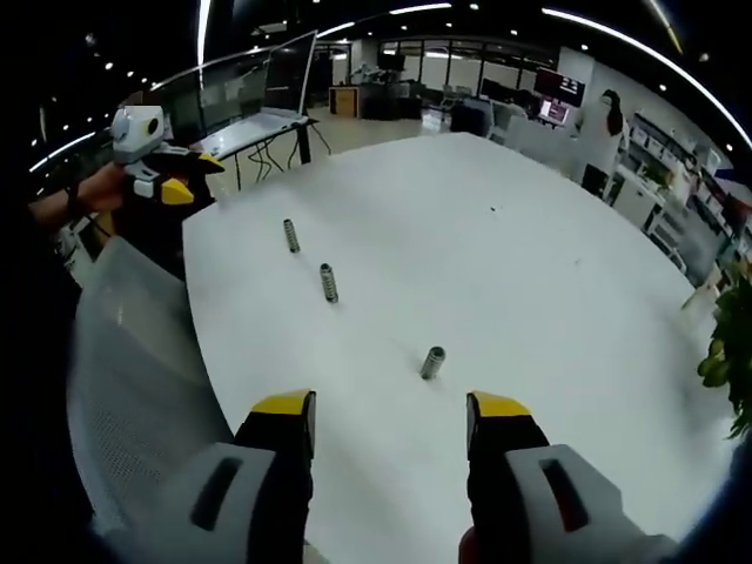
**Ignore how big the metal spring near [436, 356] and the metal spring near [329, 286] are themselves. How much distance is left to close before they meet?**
13.8 cm

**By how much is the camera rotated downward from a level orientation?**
48 deg

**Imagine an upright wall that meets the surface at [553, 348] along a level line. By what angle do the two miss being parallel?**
90 deg

